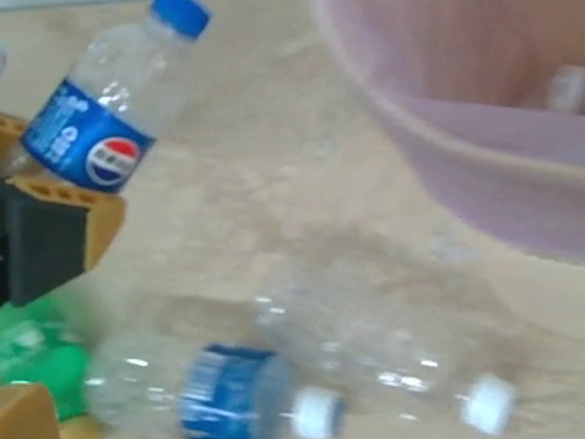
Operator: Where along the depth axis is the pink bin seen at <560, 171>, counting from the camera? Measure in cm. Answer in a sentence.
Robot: Relative to the camera, the pink bin seen at <560, 171> sits at a depth of 13.5 cm.
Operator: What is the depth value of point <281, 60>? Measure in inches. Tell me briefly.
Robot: Point <281, 60> has a depth from the camera of 21.8 in.
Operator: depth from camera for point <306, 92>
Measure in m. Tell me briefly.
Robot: Point <306, 92> appears at a camera distance of 0.535 m.
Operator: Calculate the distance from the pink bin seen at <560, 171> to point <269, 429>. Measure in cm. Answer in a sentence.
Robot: Measured in 3D, the distance from the pink bin seen at <560, 171> to point <269, 429> is 30.5 cm.
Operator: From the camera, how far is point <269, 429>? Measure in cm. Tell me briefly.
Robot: Point <269, 429> lies at roughly 40.2 cm from the camera.
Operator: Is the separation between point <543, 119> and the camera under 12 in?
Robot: Yes
